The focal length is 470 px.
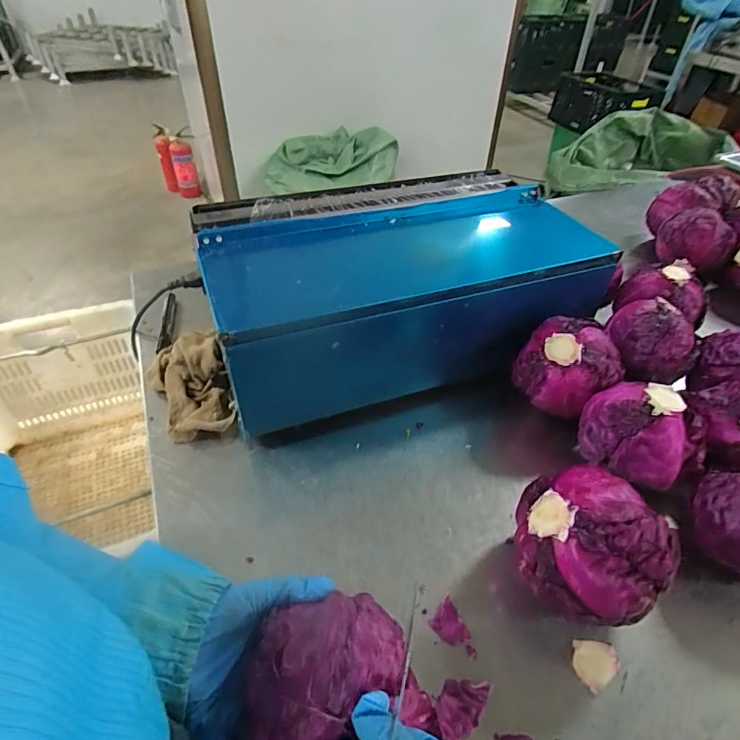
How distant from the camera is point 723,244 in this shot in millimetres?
839

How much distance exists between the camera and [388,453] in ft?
1.841

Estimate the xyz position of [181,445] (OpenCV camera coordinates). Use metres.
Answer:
(-0.227, 0.090, 0.561)

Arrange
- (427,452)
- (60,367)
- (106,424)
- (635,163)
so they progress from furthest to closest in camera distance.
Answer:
(635,163) > (106,424) > (60,367) > (427,452)

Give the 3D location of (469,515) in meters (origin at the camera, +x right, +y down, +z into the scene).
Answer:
(0.106, 0.156, 0.502)

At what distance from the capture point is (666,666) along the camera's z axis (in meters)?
0.400

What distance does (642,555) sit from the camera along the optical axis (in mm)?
354

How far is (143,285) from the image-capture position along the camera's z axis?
813 mm

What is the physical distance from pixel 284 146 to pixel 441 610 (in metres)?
2.257

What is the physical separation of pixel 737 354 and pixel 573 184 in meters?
1.183

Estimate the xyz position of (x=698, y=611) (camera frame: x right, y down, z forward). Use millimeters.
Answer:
(309, 227, 440)

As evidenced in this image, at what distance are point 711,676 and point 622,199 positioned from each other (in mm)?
1175

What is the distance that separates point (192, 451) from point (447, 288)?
1.166ft

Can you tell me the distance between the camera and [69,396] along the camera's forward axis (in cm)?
110.5

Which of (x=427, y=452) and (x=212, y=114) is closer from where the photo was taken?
(x=427, y=452)

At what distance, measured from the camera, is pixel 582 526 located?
1.218 feet

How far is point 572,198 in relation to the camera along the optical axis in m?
1.258

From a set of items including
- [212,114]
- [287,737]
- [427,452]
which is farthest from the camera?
[212,114]

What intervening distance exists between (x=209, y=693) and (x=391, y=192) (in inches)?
25.11

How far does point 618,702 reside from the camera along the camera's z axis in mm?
379

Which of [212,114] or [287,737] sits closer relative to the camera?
[287,737]

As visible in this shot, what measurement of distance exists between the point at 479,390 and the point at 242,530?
13.86 inches

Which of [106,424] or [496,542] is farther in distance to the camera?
[106,424]
